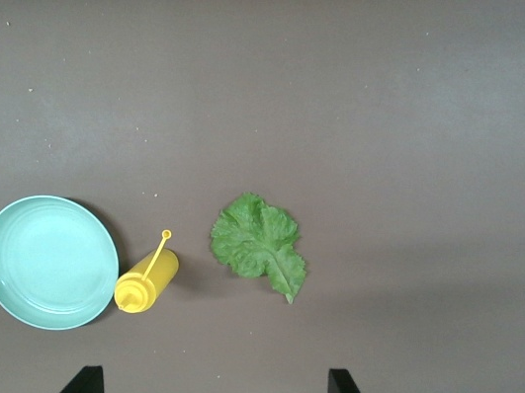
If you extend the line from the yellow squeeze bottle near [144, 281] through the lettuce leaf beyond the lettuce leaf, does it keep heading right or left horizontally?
Right.
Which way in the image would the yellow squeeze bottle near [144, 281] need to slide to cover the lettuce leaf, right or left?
Right.
